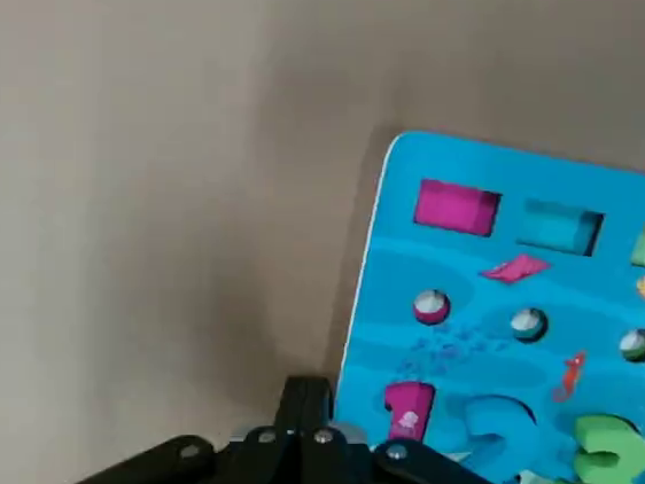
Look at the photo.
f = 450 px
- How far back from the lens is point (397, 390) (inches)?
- About 5.9 inches.
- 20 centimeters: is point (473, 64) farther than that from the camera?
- No.
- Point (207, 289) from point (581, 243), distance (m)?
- About 0.122 meters.
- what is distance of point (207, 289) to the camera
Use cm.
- About 15.1 centimeters.
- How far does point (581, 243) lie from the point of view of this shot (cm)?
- About 13.8 centimeters.
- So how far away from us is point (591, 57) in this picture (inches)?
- About 5.3 inches.
